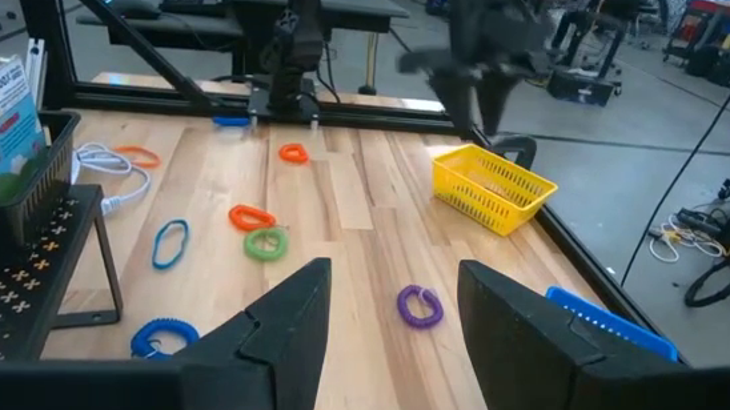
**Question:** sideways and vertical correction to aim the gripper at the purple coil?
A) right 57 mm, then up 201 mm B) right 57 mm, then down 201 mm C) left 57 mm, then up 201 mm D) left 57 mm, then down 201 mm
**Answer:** B

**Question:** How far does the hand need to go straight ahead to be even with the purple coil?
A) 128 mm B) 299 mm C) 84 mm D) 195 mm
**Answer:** B

